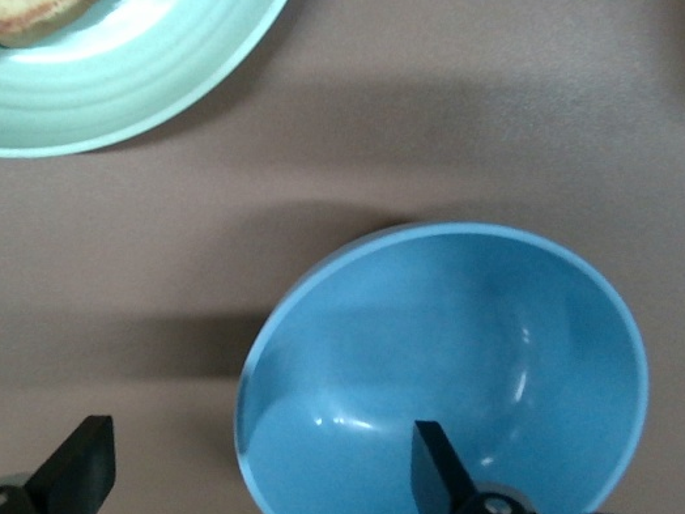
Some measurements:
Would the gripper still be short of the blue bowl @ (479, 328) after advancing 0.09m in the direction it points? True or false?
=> False
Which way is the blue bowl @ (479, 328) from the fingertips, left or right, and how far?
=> Right: 85mm
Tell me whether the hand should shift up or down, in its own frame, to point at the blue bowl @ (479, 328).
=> Up
